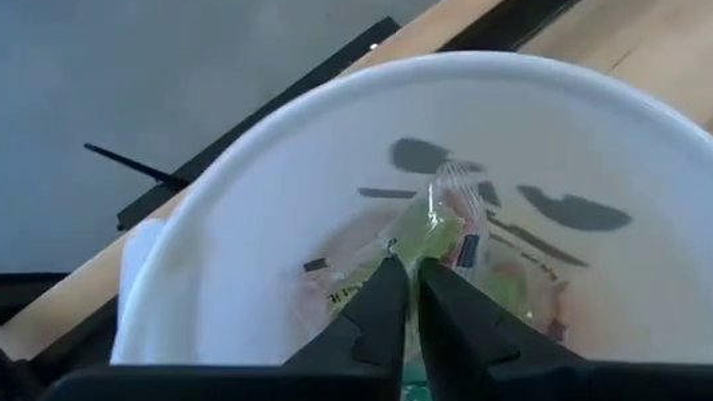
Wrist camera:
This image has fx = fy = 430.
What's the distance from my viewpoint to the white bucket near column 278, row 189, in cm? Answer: 11.2 cm
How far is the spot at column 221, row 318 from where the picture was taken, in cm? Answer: 11.5 cm
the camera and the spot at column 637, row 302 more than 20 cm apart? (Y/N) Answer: N
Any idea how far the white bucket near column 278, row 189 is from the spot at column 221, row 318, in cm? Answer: 3.8 cm
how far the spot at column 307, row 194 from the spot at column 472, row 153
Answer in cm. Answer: 5.3 cm
